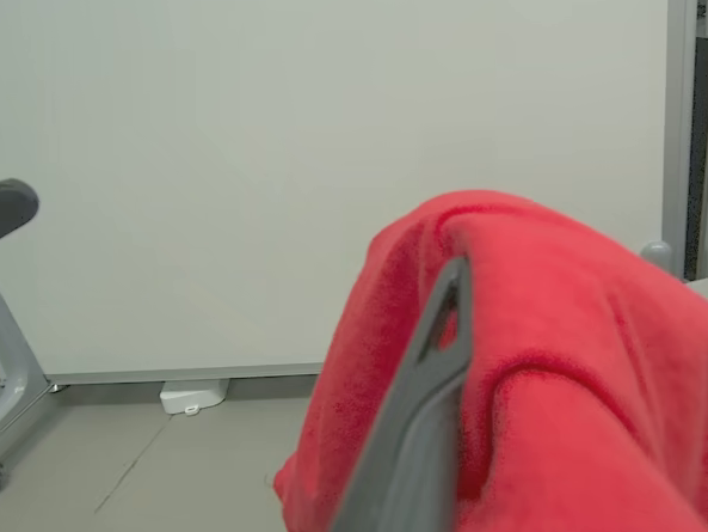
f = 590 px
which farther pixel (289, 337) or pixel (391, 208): pixel (289, 337)
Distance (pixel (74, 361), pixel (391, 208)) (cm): 58
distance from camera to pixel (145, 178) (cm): 81
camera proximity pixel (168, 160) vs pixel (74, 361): pixel (168, 160)
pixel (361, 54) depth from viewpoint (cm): 66
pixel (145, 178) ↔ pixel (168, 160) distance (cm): 4
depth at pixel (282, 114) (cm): 72
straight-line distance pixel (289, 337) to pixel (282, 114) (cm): 33
